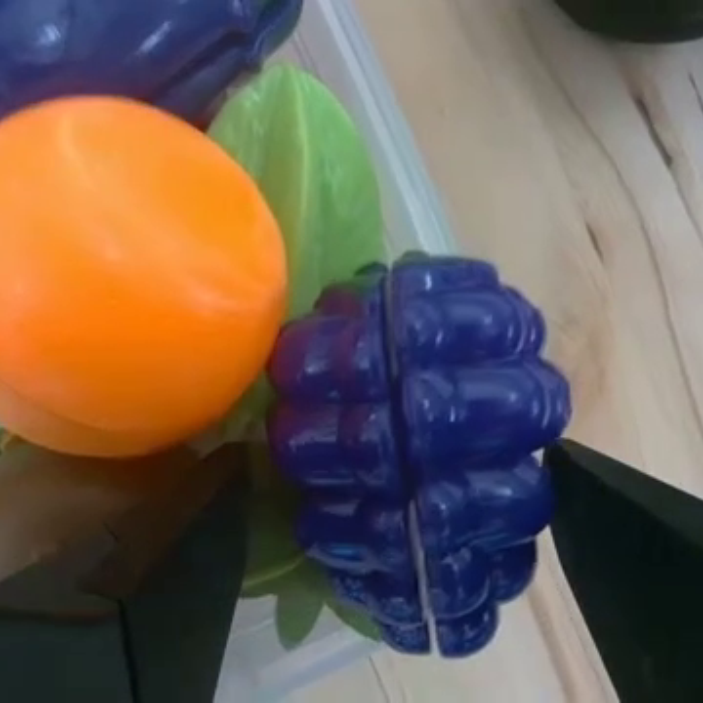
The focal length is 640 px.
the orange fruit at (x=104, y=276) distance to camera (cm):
8
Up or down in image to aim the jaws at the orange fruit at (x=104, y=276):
up
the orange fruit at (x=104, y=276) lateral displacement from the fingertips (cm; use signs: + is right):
-4
